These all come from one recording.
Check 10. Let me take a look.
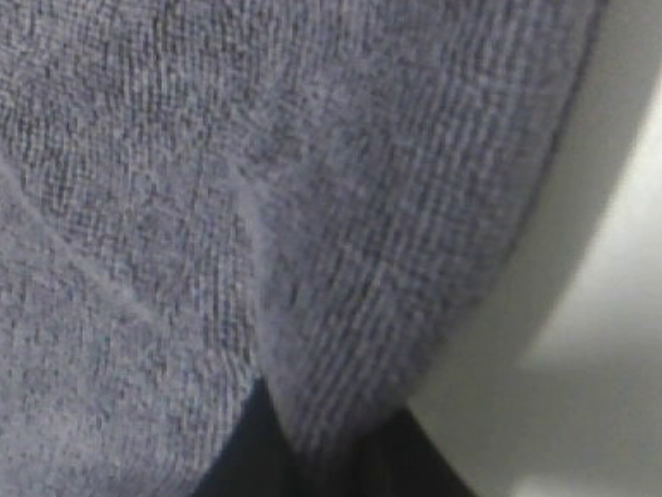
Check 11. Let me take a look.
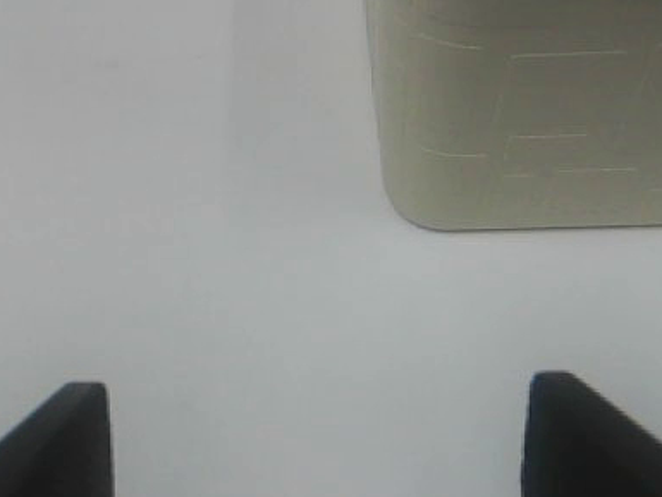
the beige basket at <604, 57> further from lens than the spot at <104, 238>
No
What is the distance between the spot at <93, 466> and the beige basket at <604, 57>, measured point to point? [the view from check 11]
29.9 centimeters
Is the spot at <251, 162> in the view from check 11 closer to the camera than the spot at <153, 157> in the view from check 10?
No
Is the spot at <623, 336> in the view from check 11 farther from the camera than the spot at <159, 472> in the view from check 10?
Yes
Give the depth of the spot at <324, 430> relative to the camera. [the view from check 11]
38.2 centimeters
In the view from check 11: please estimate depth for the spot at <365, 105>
51.0 centimeters
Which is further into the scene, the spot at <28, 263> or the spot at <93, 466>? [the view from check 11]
The spot at <28, 263>
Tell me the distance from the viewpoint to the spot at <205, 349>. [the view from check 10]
12.4 centimeters
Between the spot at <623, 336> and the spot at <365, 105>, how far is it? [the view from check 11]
19.7 centimeters
